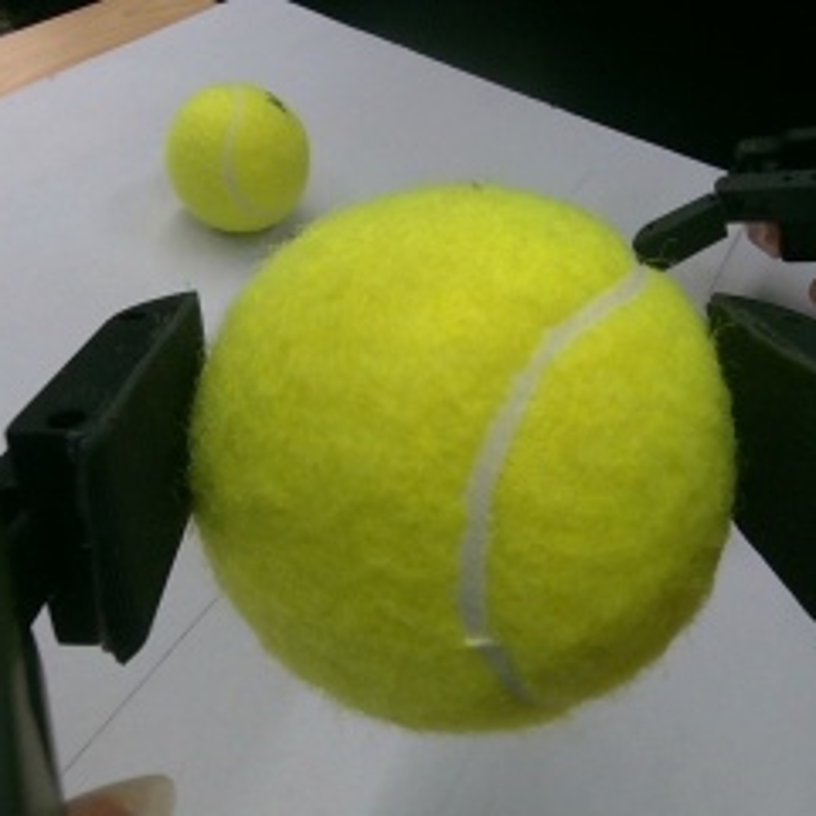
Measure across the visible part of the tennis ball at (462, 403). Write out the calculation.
Actual size ≈ 5.4 cm
Edge pixels: (462, 185), (462, 729)
Size in pixels = 729 − 185 = 544 px
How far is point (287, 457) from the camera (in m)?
0.064
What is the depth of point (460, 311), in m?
0.063
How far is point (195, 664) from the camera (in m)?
0.222
